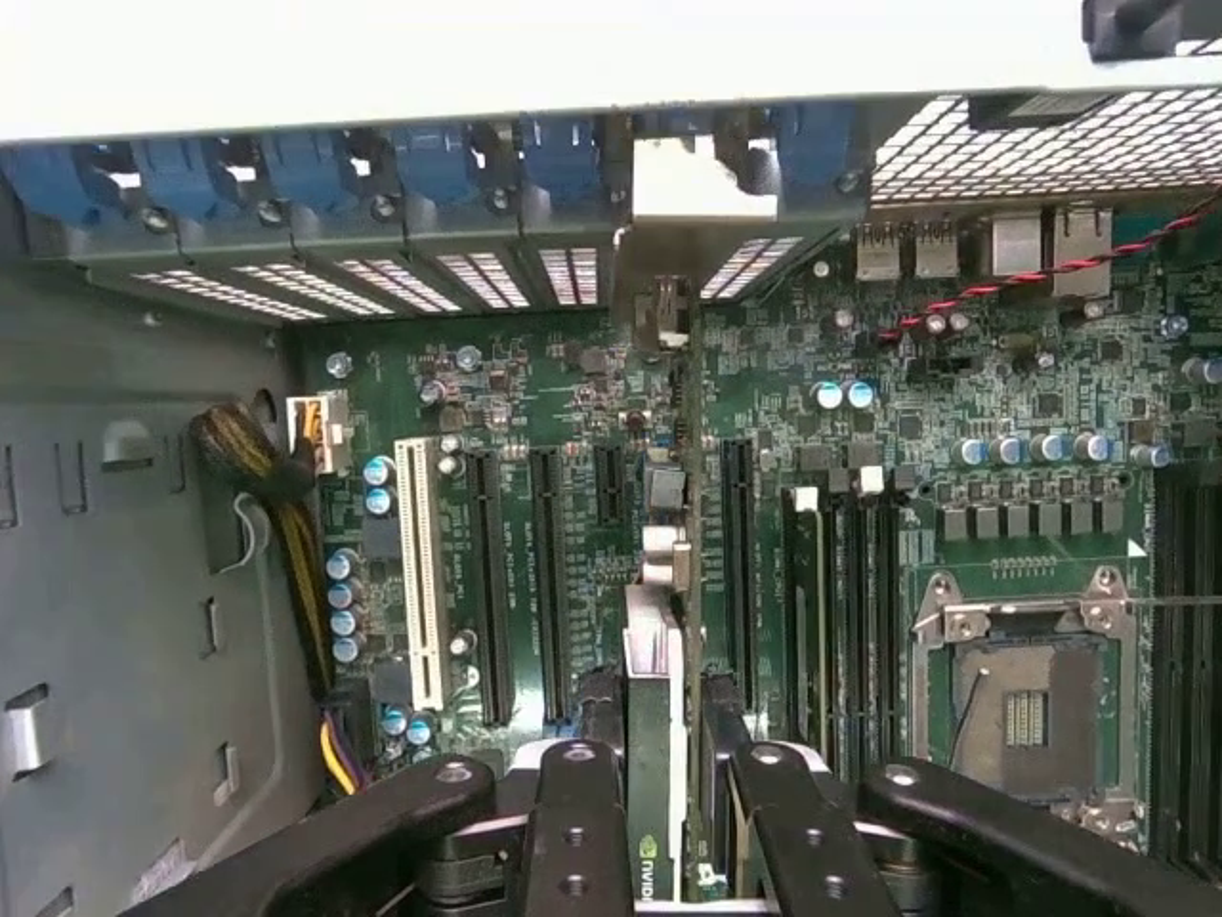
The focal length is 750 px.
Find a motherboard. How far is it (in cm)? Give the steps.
Position in the image: (923, 501)
Opposite edges: (325, 544), (1169, 537)
Apparent size = √((1169 - 325)² + (544 - 537)²) = 844 px
Real size ≈ 27.8 cm
Distance from the camera = focal length × real size / apparent size = 750 × 27.8 / 844 = 24.7 cm
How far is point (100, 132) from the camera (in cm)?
9.1
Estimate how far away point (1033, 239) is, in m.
0.211
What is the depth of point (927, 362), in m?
0.229
